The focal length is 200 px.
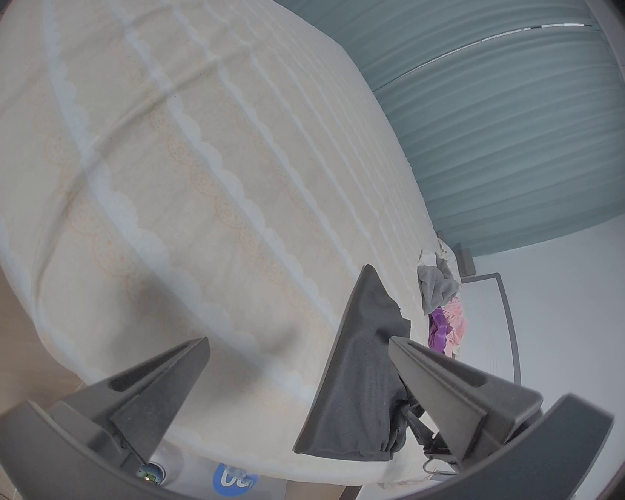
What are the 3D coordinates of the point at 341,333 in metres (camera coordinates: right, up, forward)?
(0.032, -0.087, 0.196)

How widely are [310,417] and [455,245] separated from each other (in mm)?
2078

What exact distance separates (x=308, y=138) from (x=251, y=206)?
153 millimetres

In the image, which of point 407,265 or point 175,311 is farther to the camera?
point 407,265

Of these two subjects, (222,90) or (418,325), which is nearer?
(222,90)

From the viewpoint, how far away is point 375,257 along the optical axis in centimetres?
31.7

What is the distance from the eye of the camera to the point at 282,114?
0.209m

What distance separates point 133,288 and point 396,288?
1.293 feet

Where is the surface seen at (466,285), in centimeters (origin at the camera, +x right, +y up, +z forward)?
(129.4, -29.3, 139.2)

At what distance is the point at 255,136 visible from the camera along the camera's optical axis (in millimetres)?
168

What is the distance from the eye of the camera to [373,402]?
202 mm

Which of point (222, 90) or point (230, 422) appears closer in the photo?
point (230, 422)

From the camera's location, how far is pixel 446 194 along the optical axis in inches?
55.92

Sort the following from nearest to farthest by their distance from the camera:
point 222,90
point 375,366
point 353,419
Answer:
1. point 222,90
2. point 353,419
3. point 375,366

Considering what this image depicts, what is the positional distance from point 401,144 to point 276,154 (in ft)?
5.059

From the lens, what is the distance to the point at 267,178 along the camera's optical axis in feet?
0.557

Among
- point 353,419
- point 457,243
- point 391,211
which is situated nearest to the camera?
point 353,419

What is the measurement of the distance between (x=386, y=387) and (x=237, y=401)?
22.1 cm

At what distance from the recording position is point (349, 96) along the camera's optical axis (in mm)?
469

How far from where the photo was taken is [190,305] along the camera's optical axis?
0.327 feet

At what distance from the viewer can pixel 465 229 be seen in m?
1.516

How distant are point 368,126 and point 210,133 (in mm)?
537

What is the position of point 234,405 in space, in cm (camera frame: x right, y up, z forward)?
(-5.0, -10.4, 10.2)
